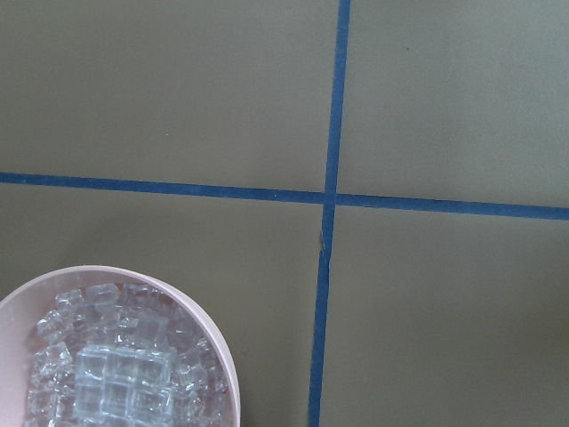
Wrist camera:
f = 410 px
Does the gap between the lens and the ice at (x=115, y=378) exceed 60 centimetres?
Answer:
Nope
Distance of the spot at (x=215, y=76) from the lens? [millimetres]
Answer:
Along the camera's viewing axis, the spot at (x=215, y=76) is 377 millimetres out.
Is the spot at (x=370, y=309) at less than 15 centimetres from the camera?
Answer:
Nope
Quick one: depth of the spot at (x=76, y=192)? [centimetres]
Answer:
The spot at (x=76, y=192) is at a depth of 39 centimetres.
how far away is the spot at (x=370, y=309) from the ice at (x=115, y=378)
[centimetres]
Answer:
Taking depth into account, the ice at (x=115, y=378) and the spot at (x=370, y=309) are 21 centimetres apart.
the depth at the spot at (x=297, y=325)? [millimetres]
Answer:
The estimated depth of the spot at (x=297, y=325) from the camera is 354 millimetres.
